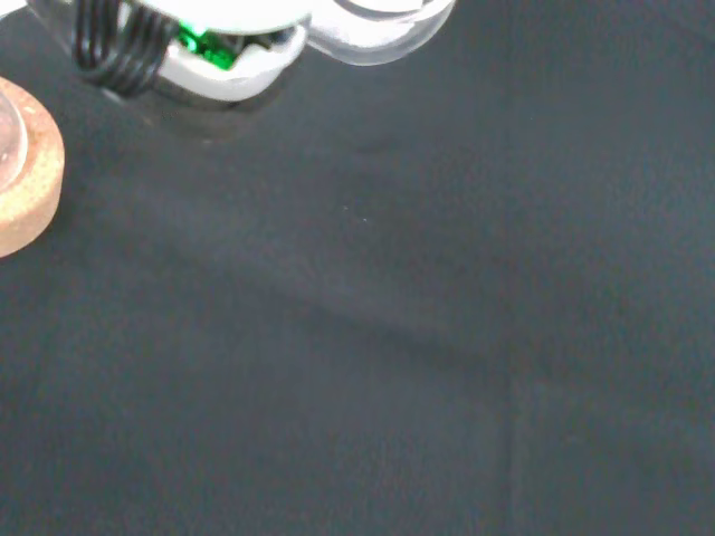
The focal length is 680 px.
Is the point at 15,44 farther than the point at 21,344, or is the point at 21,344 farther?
the point at 15,44

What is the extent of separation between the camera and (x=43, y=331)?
0.940ft

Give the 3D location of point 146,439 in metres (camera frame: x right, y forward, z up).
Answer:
(-0.089, 0.286, -0.071)

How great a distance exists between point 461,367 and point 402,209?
0.100 m

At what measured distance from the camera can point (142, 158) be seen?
343 mm

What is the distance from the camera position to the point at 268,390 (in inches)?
12.53

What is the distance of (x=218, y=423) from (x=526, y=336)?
0.193m

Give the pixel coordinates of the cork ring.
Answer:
(24,179)

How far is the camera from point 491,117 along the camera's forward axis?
47.8 centimetres

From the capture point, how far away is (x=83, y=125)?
33.7 centimetres

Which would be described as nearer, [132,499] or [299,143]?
[132,499]

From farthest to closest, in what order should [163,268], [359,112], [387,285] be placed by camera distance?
[359,112] → [387,285] → [163,268]

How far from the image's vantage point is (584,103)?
536mm

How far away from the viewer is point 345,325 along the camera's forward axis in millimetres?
352

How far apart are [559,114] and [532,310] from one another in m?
0.179

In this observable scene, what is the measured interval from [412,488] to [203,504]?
0.329 feet

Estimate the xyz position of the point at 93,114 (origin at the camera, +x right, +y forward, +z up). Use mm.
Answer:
(-133, 342, 77)

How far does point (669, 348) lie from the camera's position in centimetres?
45.5
